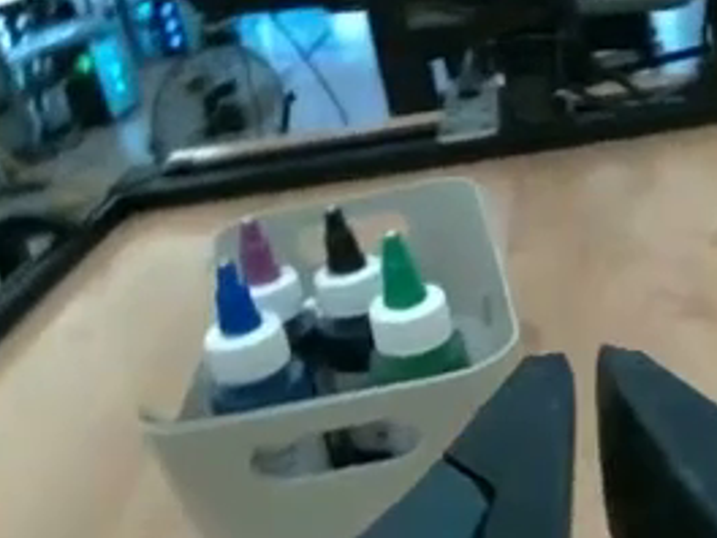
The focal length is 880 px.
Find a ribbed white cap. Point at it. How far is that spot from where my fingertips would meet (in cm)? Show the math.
Where the fingertips would meet: pixel (574, 372), depth ≈ 11.0 cm
Ribbed white cap: pixel (411, 330), depth ≈ 29.0 cm
Ahead = object depth − fingertip depth = 29.0 − 11.0 = 18.0 cm
Right of the fingertips ≈ -3.7 cm
Down from the fingertips ≈ 1.8 cm
Distance = √(ahead² + right² + down²) = √(18.0² + (-3.7)² + 1.8²) = 18.5 cm
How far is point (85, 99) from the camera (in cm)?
442.4
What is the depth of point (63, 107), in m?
4.347
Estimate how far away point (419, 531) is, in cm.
6.3
